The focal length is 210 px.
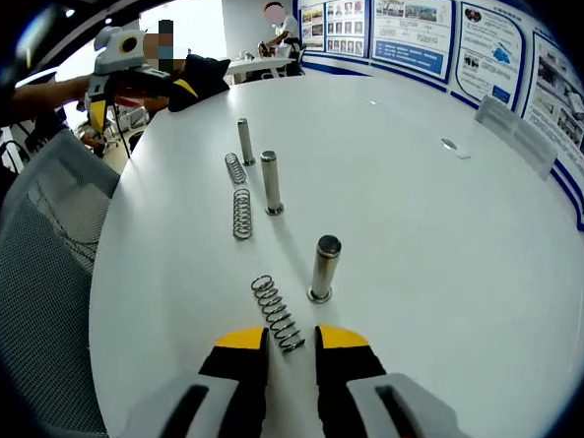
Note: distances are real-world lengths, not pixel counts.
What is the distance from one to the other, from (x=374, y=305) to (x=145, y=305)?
17.5 centimetres

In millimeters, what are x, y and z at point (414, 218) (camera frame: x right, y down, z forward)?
(120, -2, 179)

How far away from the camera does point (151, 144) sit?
0.34 m

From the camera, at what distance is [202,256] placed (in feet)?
0.52

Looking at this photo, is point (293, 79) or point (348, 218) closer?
point (348, 218)

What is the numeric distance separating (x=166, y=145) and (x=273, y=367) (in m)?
0.39

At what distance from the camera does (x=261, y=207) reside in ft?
0.63

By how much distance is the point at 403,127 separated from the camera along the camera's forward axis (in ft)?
1.12

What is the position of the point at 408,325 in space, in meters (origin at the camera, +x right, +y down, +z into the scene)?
(0.080, 0.072, 0.113)

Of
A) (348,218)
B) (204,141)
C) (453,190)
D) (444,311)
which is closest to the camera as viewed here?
(444,311)

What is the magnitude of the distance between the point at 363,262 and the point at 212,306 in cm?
11.7

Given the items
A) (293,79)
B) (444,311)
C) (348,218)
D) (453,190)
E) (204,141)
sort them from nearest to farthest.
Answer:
1. (444,311)
2. (348,218)
3. (453,190)
4. (204,141)
5. (293,79)

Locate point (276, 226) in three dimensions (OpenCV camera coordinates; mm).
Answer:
(-13, 7, 176)

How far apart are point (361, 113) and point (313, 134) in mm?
162

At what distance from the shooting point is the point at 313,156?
25.4 centimetres

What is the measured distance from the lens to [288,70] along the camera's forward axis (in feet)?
6.88

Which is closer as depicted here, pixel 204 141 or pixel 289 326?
pixel 289 326

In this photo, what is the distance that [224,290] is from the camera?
13.7 cm

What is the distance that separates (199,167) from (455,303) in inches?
12.37

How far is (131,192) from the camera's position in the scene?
8.98 inches

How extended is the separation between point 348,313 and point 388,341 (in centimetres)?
3.5

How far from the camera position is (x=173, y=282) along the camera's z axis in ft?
0.46

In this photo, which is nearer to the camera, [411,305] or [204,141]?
[411,305]
